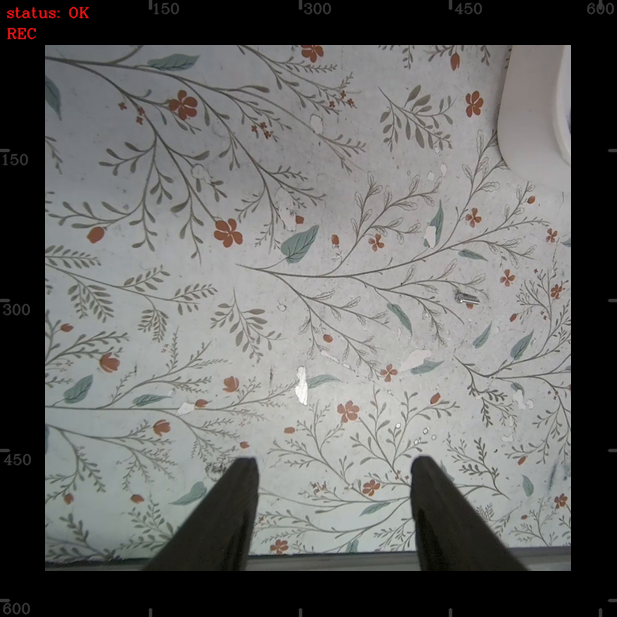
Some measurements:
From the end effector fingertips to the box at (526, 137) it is 23 centimetres.
